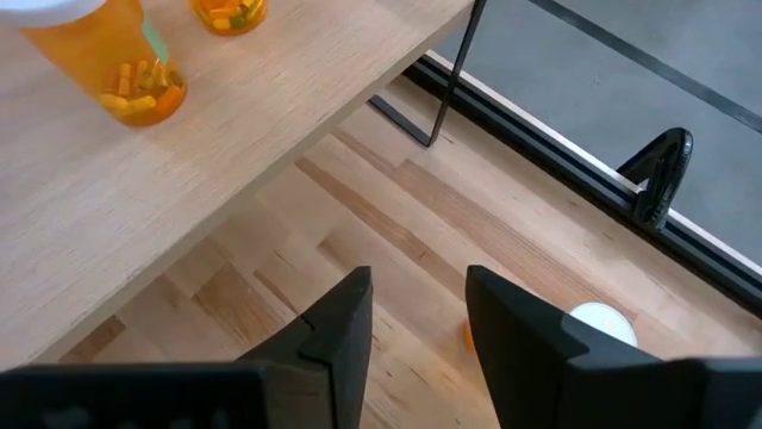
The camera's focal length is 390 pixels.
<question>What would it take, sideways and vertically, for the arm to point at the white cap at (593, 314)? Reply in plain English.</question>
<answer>11.6 cm to the right and 8.6 cm down, then it's aligned.</answer>
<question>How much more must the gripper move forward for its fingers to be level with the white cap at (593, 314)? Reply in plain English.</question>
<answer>Roughly 10.7 cm ahead of the tips.</answer>
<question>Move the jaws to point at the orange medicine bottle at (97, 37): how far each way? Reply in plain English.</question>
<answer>About 11.4 cm to the left and 6.7 cm up.</answer>
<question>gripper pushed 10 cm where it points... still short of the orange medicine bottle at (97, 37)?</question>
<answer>no</answer>
